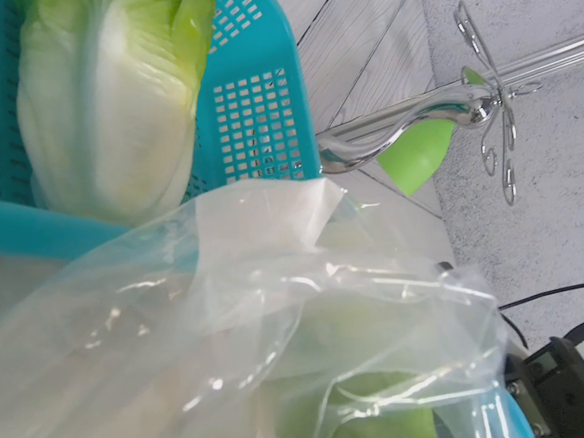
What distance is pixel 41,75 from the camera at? roughly 7.5 inches
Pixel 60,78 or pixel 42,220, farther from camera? pixel 60,78
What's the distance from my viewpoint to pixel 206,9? roughly 9.6 inches
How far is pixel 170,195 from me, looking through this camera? roughly 8.4 inches
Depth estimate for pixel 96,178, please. roughly 7.3 inches
